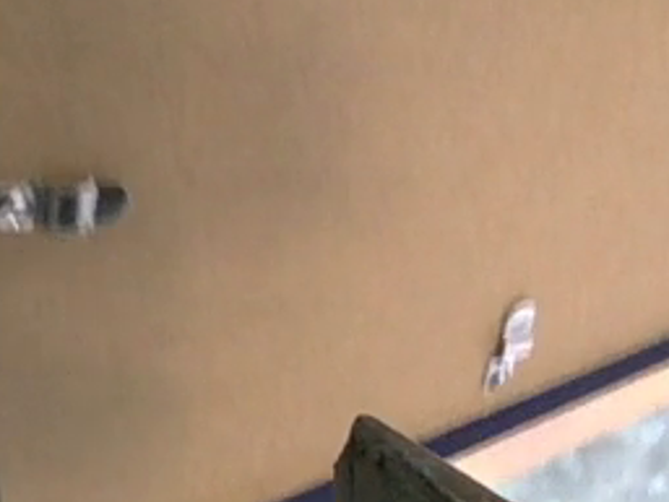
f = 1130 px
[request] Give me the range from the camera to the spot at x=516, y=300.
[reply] 25.4 centimetres
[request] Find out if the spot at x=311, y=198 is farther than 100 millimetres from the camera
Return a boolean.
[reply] true
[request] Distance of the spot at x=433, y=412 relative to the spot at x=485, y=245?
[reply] 4.3 centimetres
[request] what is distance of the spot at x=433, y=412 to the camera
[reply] 25.8 centimetres
